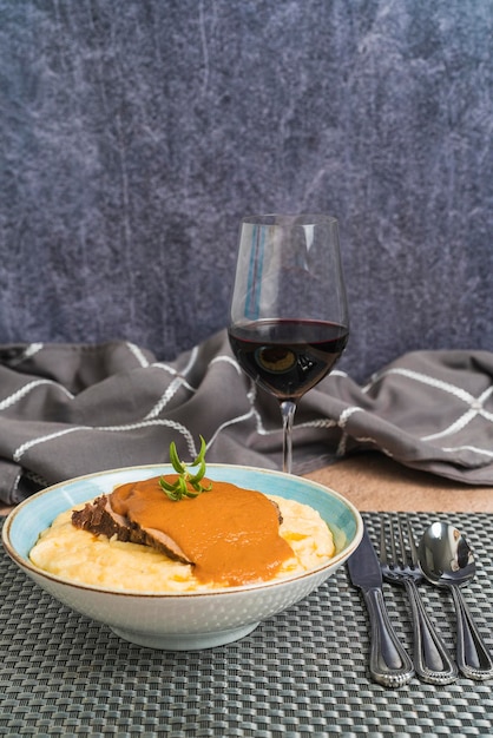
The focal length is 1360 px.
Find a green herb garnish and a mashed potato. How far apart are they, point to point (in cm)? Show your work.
Green herb garnish: at (185, 476), depth ≈ 83.7 cm
Mashed potato: at (157, 566), depth ≈ 77.0 cm
Offset across the image ≈ 4.7 cm
Depth offset = 83.7 - 77.0 = 6.7 cm
Total distance = sqrt(offset across the image^2 + depth offset^2) = sqrt(4.7^2 + 6.7^2) = 8.2 cm
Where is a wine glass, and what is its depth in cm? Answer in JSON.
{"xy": [288, 307], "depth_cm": 97.5}
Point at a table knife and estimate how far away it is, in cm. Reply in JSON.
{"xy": [381, 626], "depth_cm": 81.3}
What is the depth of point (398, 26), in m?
1.242
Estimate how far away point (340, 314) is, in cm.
97.8
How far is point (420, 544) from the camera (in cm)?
91.9
